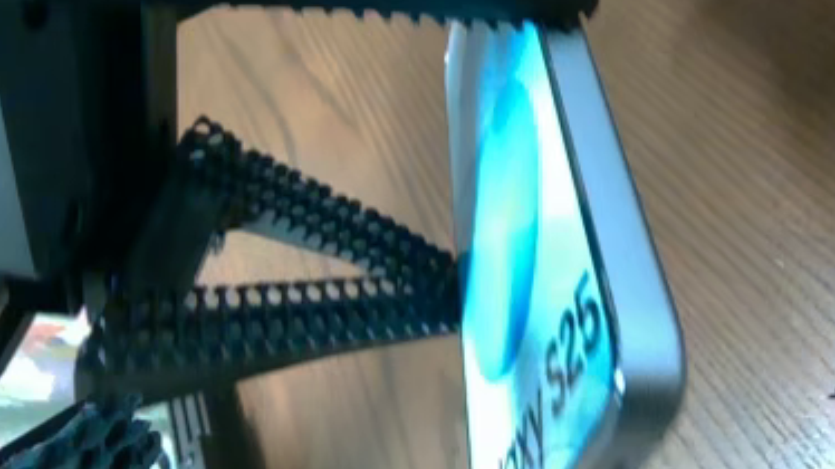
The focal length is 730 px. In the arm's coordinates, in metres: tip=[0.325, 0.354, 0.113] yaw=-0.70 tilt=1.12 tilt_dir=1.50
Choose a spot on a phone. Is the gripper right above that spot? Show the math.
Phone: at (572, 338)
Going straight down, the gripper lands at: (507, 433)
Gap right in the picture ≈ 0.023 m
Gap up in the picture ≈ 0.009 m
Picture right, in the arm's axes = (cos(yaw), sin(yaw)) = (cos(-0.70), sin(-0.70)) = (0.765, -0.644)
Picture up, in the arm's axes = (-sin(yaw), cos(yaw)) = (0.644, 0.765)
Move = gap right × picture right + gap up × picture up = 0.023 × (0.765, -0.644) + 0.009 × (0.644, 0.765) = (0.023, -0.008) m
New position = tip + move = (0.325, 0.354) + (0.023, -0.008) = (0.348, 0.346) m
Distance to move = √(0.023² + (-0.008)²) = 0.024 m
Lined up (within 0.02 m)? 0.024 ≥ 0.02, so no
